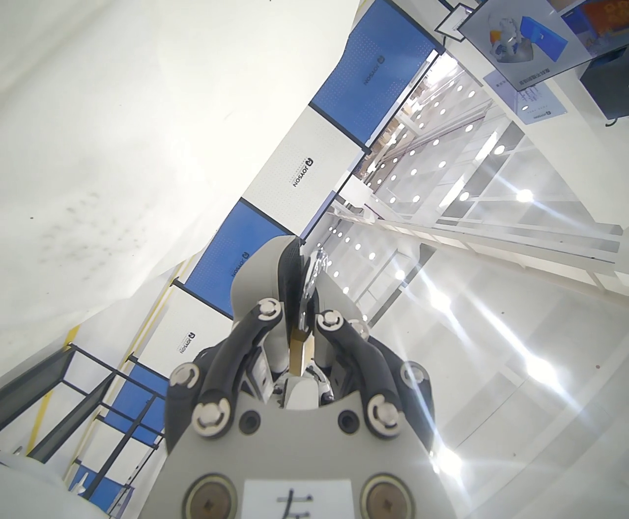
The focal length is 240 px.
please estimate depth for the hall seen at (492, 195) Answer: 22.8 ft.
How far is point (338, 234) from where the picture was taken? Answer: 35.0 ft.
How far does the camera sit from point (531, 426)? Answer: 15.9 ft.
